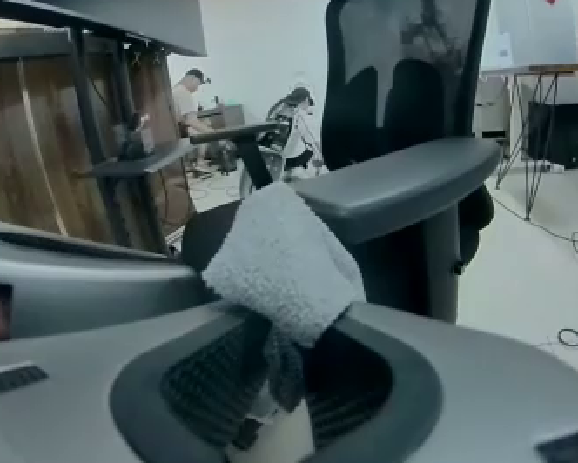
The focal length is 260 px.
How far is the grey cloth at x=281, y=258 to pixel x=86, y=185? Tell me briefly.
~1025 mm
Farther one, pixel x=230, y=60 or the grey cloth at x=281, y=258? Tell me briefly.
pixel x=230, y=60
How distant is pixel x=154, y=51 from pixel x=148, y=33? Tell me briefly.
Around 241 mm.
